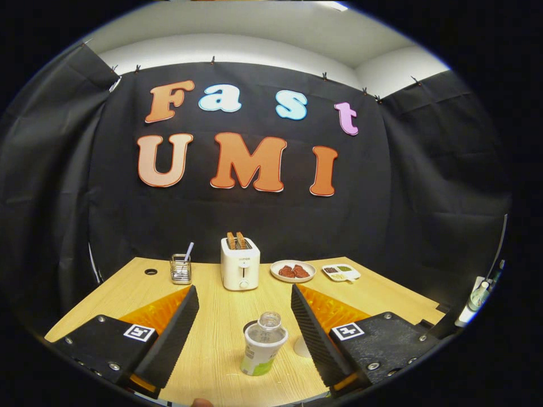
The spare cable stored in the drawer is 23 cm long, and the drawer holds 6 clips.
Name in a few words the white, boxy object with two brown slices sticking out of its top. A toaster with bread
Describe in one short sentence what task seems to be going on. The gripper seems to be reaching for or handling a clear bottle and a paper cup on the table.
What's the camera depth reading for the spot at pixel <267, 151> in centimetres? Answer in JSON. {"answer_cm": 89.9}
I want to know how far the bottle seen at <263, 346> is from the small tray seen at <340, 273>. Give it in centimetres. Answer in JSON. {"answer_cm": 65.0}
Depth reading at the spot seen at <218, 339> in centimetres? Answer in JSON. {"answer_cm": 29.5}
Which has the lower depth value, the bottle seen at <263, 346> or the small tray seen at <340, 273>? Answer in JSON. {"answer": "bottle"}
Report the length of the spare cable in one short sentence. The spare cable is 23 cm long.
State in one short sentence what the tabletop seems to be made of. The tabletop seems to be made of light-coloured wood.
